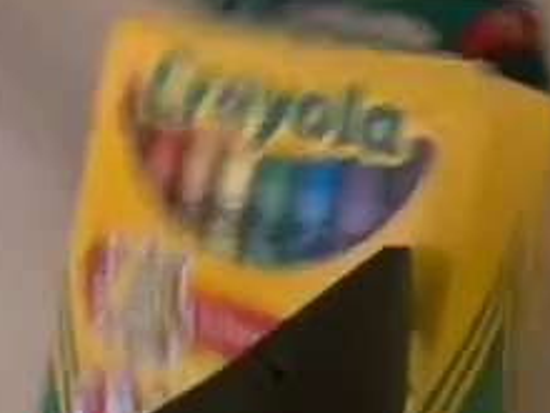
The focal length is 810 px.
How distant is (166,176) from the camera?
0.130 meters

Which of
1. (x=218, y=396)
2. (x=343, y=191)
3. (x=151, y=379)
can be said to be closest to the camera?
(x=218, y=396)

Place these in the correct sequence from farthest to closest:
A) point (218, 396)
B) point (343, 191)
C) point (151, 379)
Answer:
point (151, 379) > point (343, 191) > point (218, 396)

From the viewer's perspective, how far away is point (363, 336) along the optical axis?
7.9 cm

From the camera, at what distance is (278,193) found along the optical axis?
0.117m

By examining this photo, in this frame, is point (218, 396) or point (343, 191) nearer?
point (218, 396)

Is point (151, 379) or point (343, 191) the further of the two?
point (151, 379)

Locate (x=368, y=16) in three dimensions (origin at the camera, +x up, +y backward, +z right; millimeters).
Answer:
(32, -137, 16)

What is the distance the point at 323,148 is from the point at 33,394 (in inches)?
4.34

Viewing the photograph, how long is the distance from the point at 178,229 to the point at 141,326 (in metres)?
0.017

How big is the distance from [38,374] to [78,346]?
0.055 metres

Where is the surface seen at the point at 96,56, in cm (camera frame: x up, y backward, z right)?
(3.2, -18.2, -3.7)

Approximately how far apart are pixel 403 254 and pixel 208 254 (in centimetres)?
3.4

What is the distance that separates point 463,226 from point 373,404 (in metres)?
0.034

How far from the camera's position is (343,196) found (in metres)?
0.110

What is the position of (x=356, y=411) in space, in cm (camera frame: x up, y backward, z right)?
(-1.7, -6.9, 0.7)

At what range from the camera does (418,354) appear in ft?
0.343

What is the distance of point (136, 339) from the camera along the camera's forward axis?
13.4 centimetres

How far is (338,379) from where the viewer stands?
2.78 inches

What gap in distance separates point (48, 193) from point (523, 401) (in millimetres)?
116

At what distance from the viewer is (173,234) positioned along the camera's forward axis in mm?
129

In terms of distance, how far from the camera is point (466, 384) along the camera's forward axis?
10.9 centimetres
